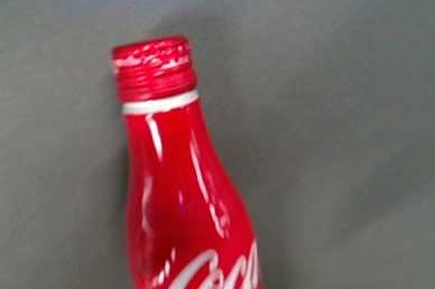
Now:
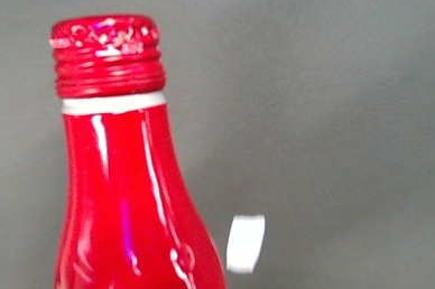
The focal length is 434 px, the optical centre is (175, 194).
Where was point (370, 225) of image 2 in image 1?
[363, 272]
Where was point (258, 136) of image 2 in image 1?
hidden
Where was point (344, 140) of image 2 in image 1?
[319, 186]
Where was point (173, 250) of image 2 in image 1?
moved
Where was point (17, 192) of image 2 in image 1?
out of view
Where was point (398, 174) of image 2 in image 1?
[390, 213]
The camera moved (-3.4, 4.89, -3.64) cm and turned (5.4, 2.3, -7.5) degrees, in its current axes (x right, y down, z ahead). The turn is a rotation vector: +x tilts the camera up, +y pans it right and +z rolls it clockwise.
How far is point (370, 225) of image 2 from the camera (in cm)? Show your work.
Match in image 1: (363, 272)
Lens distortion: small
Corrected for the turn = (363, 272) rotated by (-5.4, -2.3, 7.5) degrees = (332, 337)
Disparity in y = 337 - 225 = 112 px
Pixels from centre = 337 - 194 = 143 px
Depth = (focal length * move down - pixels from centre * move ahead) / disparity = (434 * 4.89 - 143 * (-3.64)) / 112 = (2122.26 - (-520.52)) / 112 = 2642.78 / 112 = 23.6 cm
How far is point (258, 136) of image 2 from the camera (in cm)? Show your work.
Match in image 1: hidden, so can't triangulate
Depth by eye ≈ 21.3 cm
